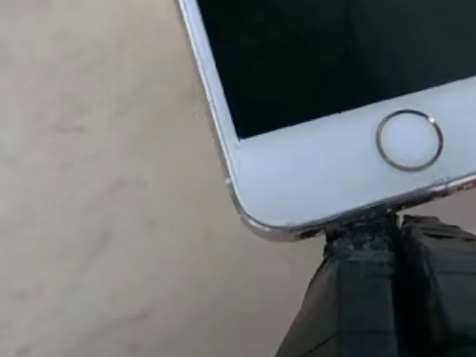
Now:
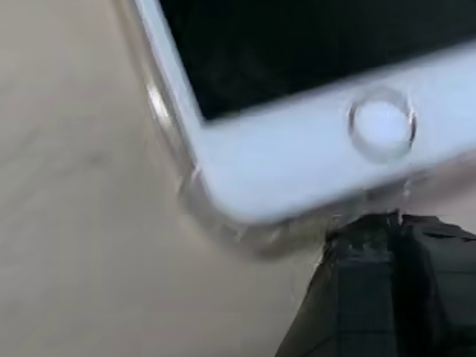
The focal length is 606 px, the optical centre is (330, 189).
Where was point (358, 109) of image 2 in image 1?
moved
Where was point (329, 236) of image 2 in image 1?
on the gripper
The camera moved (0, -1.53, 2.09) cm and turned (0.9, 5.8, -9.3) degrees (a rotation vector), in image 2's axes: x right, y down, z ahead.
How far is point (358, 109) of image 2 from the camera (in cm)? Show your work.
Match in image 1: it moved, so can't triangulate
Depth by eye ≈ 9.6 cm
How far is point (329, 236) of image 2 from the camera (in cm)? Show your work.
Match in image 1: it moves with the camera, so can't triangulate
Depth by eye ≈ 9.9 cm
